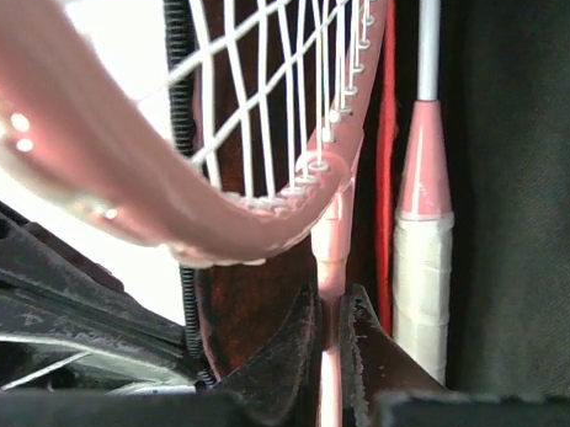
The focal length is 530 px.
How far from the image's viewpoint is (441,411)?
0.032m

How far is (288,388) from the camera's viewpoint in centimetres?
7.5

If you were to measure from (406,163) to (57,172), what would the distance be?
0.161m

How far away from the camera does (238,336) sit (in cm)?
17.4

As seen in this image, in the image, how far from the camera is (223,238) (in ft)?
0.238

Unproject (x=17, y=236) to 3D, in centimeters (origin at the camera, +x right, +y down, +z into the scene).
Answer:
(-9.0, 0.8, 18.8)

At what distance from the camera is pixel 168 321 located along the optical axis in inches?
6.96

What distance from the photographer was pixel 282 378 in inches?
3.14

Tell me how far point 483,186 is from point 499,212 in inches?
0.48

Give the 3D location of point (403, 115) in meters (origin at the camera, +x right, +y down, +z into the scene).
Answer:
(0.046, -0.038, 0.205)

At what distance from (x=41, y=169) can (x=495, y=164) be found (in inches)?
7.11

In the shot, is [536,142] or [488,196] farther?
[488,196]

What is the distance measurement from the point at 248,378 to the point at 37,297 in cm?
12.3

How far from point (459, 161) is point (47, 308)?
0.161m

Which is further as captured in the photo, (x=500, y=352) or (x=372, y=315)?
(x=500, y=352)

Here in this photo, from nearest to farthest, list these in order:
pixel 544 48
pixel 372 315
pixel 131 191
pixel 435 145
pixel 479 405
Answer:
pixel 479 405 < pixel 131 191 < pixel 372 315 < pixel 544 48 < pixel 435 145

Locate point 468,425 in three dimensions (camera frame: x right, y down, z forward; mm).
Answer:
(11, 13, 31)

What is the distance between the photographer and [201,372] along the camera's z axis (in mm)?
172

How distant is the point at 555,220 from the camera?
7.12 inches

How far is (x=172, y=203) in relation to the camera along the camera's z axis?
0.209 ft

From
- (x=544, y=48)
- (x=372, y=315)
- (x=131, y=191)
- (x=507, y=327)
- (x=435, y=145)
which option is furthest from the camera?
(x=507, y=327)

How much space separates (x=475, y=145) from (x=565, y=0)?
6.5cm

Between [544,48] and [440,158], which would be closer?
[544,48]
